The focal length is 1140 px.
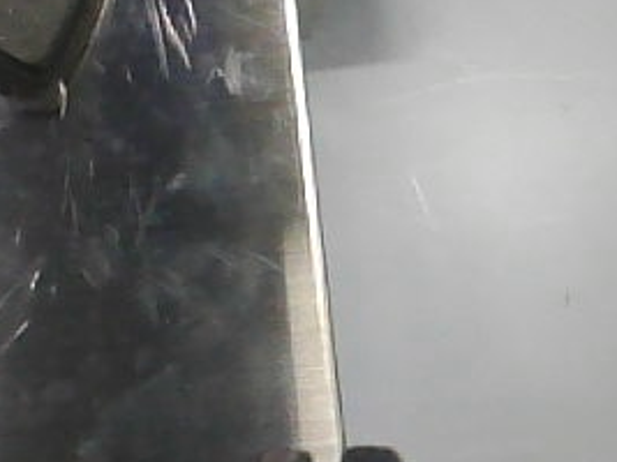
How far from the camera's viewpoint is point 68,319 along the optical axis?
0.851ft

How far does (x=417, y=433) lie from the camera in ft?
3.447

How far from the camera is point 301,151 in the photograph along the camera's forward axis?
270mm

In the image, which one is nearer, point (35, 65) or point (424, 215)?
point (35, 65)

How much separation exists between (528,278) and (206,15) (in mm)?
845

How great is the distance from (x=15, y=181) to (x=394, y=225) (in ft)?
2.780

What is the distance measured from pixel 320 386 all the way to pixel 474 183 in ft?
2.876

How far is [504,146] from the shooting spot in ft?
3.681

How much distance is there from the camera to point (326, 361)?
0.843 ft

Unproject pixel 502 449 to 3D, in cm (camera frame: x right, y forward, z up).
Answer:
(17.9, 104.4, -20.1)

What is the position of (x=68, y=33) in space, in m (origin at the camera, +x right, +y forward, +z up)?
(-0.056, 0.272, 0.047)

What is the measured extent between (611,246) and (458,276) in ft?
0.490

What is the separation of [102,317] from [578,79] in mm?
949

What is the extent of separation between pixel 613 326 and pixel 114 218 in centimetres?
87.6

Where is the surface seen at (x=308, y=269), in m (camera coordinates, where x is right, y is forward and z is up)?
(0.000, 0.262, -0.009)

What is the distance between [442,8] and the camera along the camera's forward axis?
1.160m

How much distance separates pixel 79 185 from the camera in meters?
0.269

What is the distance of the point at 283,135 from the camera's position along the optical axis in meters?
0.270

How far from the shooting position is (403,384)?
1.062 metres

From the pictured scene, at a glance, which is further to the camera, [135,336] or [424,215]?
[424,215]
